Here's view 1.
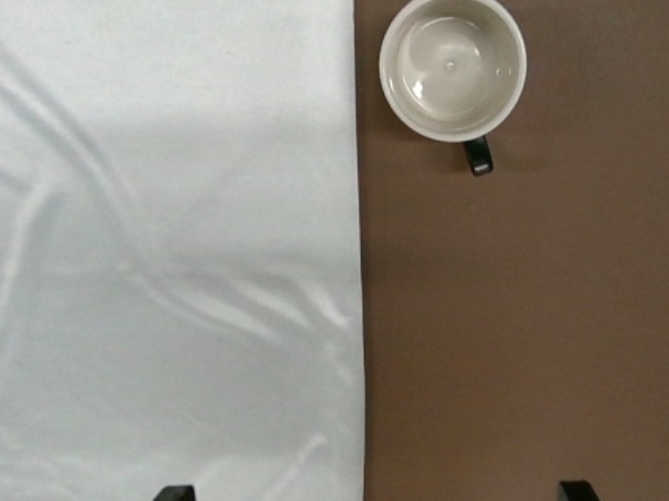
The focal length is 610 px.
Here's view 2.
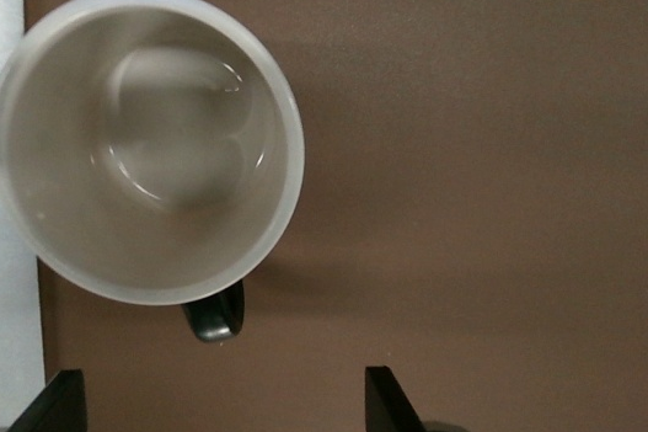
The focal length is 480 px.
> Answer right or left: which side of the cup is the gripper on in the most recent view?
right
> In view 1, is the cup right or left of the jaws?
right
